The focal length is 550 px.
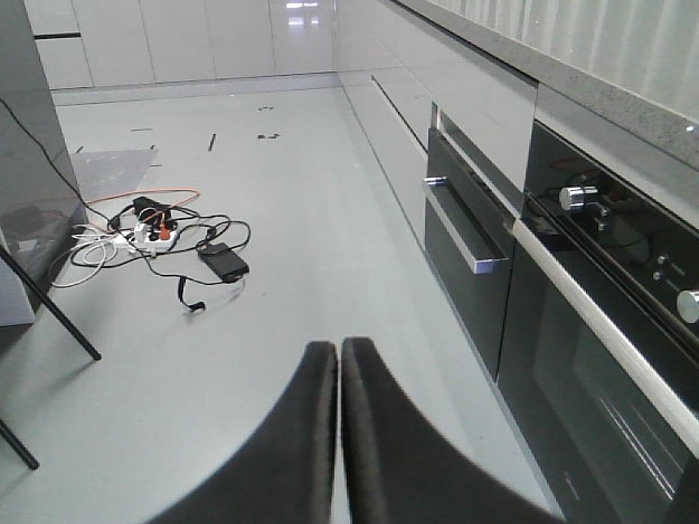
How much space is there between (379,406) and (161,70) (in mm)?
3807

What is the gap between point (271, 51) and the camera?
3.53m

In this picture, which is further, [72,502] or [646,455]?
[72,502]

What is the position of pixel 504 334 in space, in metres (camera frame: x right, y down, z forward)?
(0.312, 0.146, 1.132)

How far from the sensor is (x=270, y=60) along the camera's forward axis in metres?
3.56

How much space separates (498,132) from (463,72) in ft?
0.72

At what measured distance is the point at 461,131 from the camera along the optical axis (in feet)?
4.05

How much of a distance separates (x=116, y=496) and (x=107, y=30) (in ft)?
9.83

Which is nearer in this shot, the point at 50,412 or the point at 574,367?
the point at 574,367

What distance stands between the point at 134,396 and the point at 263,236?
0.81 metres

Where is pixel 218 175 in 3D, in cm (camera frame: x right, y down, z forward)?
(-60.6, -39.8, 253.6)

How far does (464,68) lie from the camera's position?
1.15 metres

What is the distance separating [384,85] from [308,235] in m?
0.64

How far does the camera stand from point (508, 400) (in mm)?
1174

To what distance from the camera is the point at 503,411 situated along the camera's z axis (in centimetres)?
127.2

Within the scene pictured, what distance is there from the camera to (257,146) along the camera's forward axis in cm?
283.4

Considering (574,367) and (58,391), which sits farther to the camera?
(58,391)

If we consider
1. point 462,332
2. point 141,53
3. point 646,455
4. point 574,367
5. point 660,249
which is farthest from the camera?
point 141,53

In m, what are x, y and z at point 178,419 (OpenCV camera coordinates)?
(-0.405, 0.373, 1.328)

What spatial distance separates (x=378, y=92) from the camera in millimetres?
2261

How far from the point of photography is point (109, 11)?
3.22m

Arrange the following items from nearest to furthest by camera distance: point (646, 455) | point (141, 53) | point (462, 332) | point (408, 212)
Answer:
point (646, 455) → point (462, 332) → point (408, 212) → point (141, 53)

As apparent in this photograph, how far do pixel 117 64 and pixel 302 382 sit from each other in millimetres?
3826
